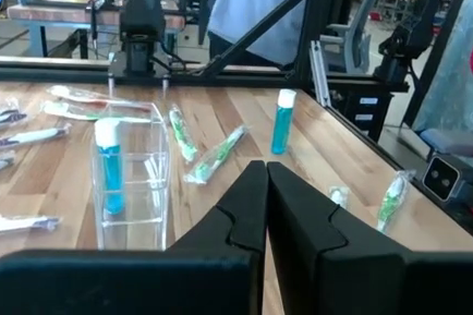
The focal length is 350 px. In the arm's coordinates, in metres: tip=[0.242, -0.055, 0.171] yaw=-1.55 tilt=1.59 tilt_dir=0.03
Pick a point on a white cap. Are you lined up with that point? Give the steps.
White cap: at (105, 124)
Going straight down, the gripper lands: below the picture
Offset right in the picture: about -0.133 m
Offset up in the picture: about 0.241 m
Picture right, in the arm's axes = (cos(yaw), sin(yaw)) = (cos(-1.55), sin(-1.55)) = (0.021, -1.000)
Picture up, in the arm's axes = (-sin(yaw), cos(yaw)) = (1.000, 0.021)
Move = offset right * picture right + offset up * picture up = -0.133 * (0.021, -1.000) + 0.241 * (1.000, 0.021) = (0.238, 0.138) m
Goal = tip + move = (0.242, -0.055) + (0.238, 0.138) = (0.480, 0.083) m
Length of the move = sqrt(0.238^2 + 0.138^2) = 0.275 m
Lined up (within 0.02 m)? 0.275 >= 0.02, so no
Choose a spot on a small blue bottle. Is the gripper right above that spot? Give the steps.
Small blue bottle: at (287, 98)
Going straight down, the gripper lands: below the picture
Offset right in the picture: about 0.077 m
Offset up in the picture: about 0.408 m
Picture right, in the arm's axes = (cos(yaw), sin(yaw)) = (cos(-1.55), sin(-1.55)) = (0.021, -1.000)
Picture up, in the arm's axes = (-sin(yaw), cos(yaw)) = (1.000, 0.021)
Move = offset right * picture right + offset up * picture up = 0.077 * (0.021, -1.000) + 0.408 * (1.000, 0.021) = (0.410, -0.068) m
Goal = tip + move = (0.242, -0.055) + (0.410, -0.068) = (0.652, -0.123) m
Length of the move = sqrt(0.410^2 + (-0.068)^2) = 0.416 m
Lined up (within 0.02 m)? 0.416 >= 0.02, so no
